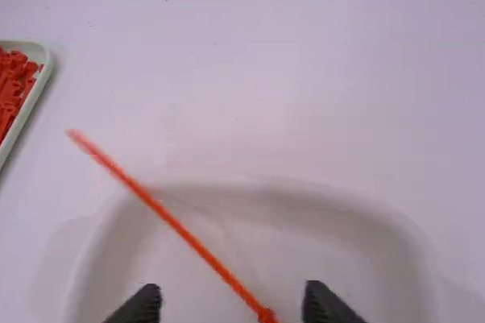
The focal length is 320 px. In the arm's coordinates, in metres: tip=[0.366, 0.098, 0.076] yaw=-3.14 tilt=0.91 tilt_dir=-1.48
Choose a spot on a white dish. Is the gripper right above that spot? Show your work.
White dish: pixel (413, 228)
Going straight down, the gripper lands at: (254, 318)
Offset right in the image ~ 0.106 m
Offset up in the image ~ 0.053 m
Image right, in the arm's axes = (cos(yaw), sin(yaw)) = (cos(-3.14), sin(-3.14)) = (-1.000, -0.002)
Image up, in the arm's axes = (-sin(yaw), cos(yaw)) = (0.002, -1.000)
Move = offset right * image right + offset up * image up = 0.106 * (-1.000, -0.002) + 0.053 * (0.002, -1.000) = (-0.106, -0.053) m
Goal = tip + move = (0.366, 0.098) + (-0.106, -0.053) = (0.260, 0.045) m
Distance to move = sqrt((-0.106)**2 + (-0.053)**2) = 0.119 m
Lined up (within 0.02 m)? 0.119 >= 0.02, so no
